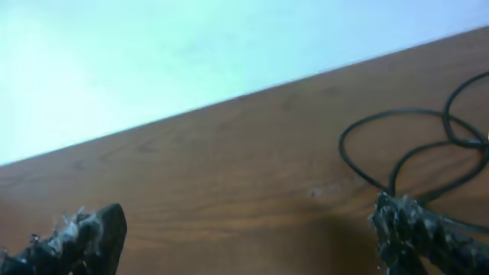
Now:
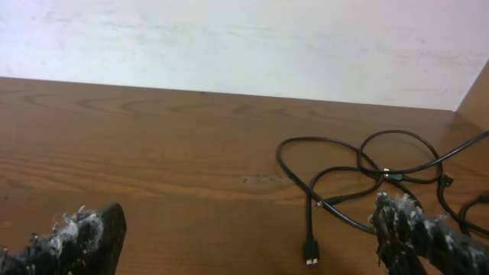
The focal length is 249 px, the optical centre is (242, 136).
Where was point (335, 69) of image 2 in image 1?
[385, 16]
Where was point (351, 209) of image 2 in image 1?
[455, 201]
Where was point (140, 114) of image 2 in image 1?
[192, 143]
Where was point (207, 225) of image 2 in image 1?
[286, 260]
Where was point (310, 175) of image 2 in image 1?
[388, 166]
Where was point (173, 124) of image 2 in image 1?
[225, 144]
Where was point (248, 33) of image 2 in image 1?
[269, 19]
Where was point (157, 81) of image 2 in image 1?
[198, 100]
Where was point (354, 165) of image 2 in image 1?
[444, 137]
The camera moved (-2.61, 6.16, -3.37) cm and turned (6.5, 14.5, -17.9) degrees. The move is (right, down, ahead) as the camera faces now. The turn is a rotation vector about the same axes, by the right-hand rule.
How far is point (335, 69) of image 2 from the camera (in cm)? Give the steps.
In image 1: (385, 16)
Lens distortion: small
Corrected for the turn = (385, 16) rotated by (-6.5, -14.5, 17.9) degrees = (328, 93)
Shift in y = 93 − 69 = 24 px
Pixels from centre = 93 − 136 = -43 px
Depth = (focal length × move down − pixels from centre × move ahead) ÷ shift = (249 × 6.16 − (-43) × (-3.37)) ÷ 24 = (1533.84 − 144.91) ÷ 24 = 1388.93 ÷ 24 = 57.9 cm
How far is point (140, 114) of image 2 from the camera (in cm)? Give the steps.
In image 1: (192, 143)
Lens distortion: small
Corrected for the turn = (192, 143) rotated by (-6.5, -14.5, 17.9) degrees = (117, 145)
Shift in y = 145 − 114 = 31 px
Pixels from centre = 145 − 136 = 9 px
Depth = (focal length × move down − pixels from centre × move ahead) ÷ shift = (249 × 6.16 − 9 × (-3.37)) ÷ 31 = (1533.84 − (-30.33)) ÷ 31 = 1564.17 ÷ 31 = 50.5 cm
